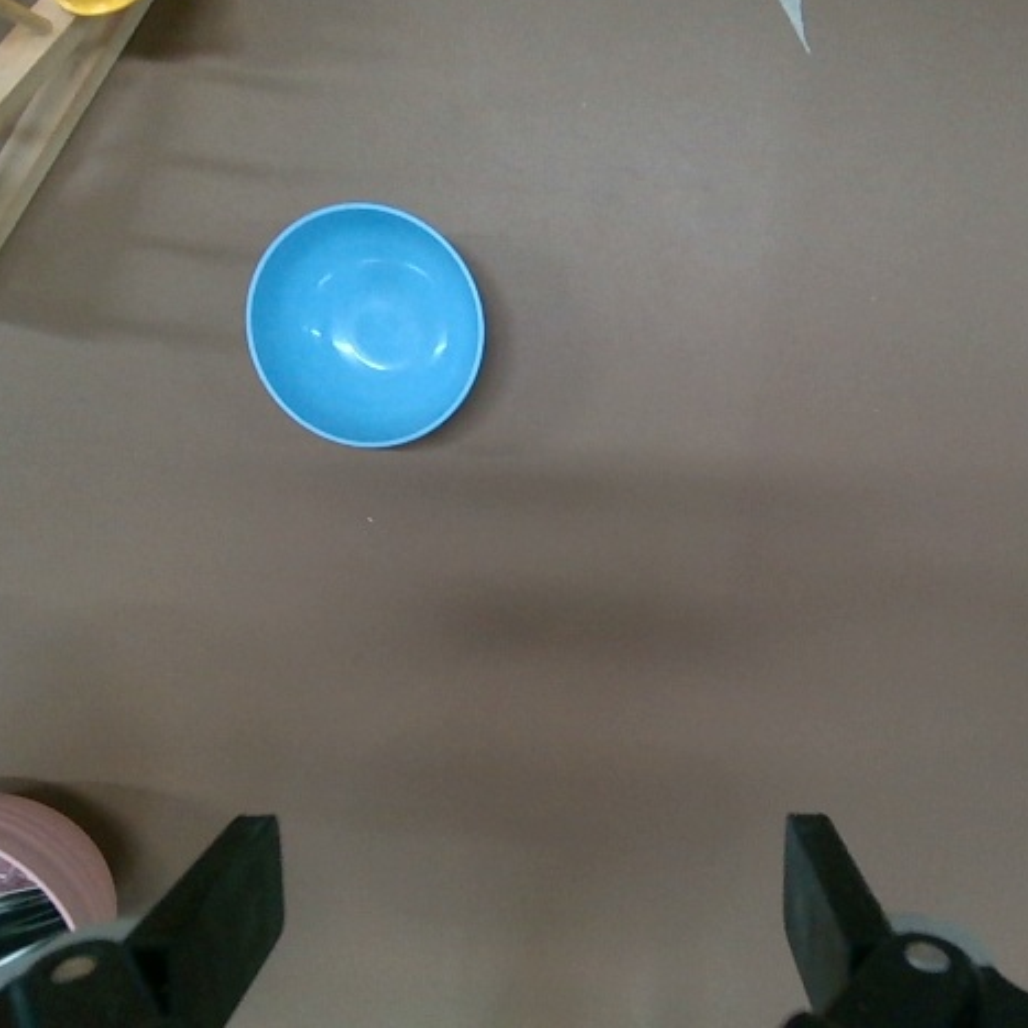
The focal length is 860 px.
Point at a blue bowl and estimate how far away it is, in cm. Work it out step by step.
Pixel: (366, 322)
Edges: (365, 203), (365, 445)
Apparent size = 445 - 203 = 242 px
True size ≈ 13.8 cm
Depth = focal length × true size / apparent size = 860 × 13.8 / 242 = 49.0 cm
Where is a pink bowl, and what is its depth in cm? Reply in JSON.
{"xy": [18, 828], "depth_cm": 54.9}
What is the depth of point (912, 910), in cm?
61.2
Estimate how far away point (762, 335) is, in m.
0.528
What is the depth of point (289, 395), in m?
0.501
